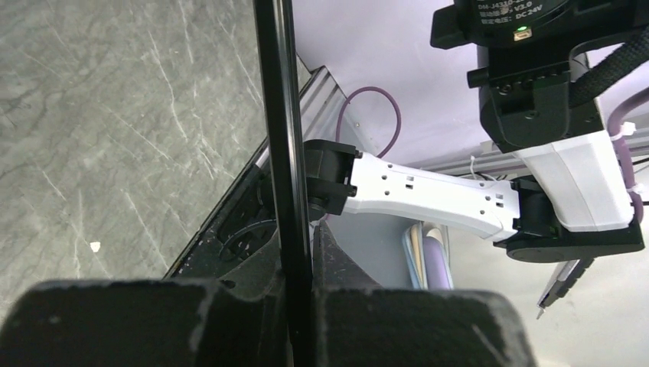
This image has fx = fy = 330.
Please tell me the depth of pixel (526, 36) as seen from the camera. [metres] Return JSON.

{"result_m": 0.165}

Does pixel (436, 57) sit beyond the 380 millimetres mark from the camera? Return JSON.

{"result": true}

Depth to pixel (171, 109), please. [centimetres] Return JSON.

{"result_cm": 38.7}

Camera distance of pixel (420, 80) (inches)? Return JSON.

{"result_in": 23.1}

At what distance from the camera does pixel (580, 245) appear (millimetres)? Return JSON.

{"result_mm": 326}

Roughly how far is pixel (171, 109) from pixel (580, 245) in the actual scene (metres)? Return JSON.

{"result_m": 0.464}

